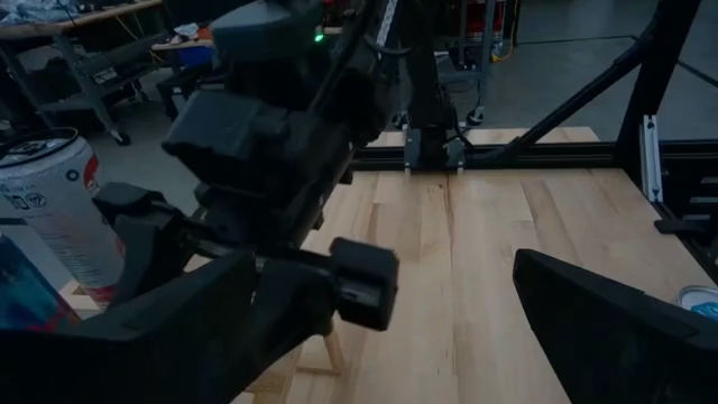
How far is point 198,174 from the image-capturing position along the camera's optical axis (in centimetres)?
18.7

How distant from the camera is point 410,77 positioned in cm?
61.0

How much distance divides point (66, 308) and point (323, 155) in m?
0.191

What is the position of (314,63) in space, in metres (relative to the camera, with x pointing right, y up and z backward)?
(-0.027, 0.082, -0.209)

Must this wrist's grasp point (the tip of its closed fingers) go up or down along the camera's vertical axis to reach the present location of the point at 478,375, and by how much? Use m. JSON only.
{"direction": "down", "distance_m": 0.174}

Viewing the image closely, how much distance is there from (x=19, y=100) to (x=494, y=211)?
175.88 inches

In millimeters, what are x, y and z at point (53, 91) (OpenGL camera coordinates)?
(-2875, 1064, -3354)

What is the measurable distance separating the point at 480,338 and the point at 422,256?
0.158 meters

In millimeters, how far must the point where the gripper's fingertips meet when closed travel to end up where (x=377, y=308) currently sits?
72

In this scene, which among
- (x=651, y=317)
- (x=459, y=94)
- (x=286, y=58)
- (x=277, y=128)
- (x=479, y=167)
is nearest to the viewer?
(x=651, y=317)

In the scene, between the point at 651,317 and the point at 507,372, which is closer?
the point at 651,317

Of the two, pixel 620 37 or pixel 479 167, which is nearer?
pixel 479 167

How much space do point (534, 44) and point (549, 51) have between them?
0.899 ft

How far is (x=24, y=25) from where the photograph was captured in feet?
9.604

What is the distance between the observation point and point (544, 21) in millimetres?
5150

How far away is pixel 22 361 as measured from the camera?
3.9 centimetres

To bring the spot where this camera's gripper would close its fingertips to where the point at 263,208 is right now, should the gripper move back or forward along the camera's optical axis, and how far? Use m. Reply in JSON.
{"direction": "forward", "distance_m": 0.085}

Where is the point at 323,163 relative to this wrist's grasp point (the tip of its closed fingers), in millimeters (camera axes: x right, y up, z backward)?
(-31, 43, -97)

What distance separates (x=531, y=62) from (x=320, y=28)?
434.2cm

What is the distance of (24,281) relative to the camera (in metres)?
0.200

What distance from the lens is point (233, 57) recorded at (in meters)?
0.196

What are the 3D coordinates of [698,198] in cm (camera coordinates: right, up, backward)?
(66.1, 1.4, -70.4)

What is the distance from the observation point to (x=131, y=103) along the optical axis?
3.951 meters

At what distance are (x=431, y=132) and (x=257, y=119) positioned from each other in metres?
0.607

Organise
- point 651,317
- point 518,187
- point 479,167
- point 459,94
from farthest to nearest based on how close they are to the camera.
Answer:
point 459,94
point 479,167
point 518,187
point 651,317

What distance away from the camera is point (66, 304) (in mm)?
230
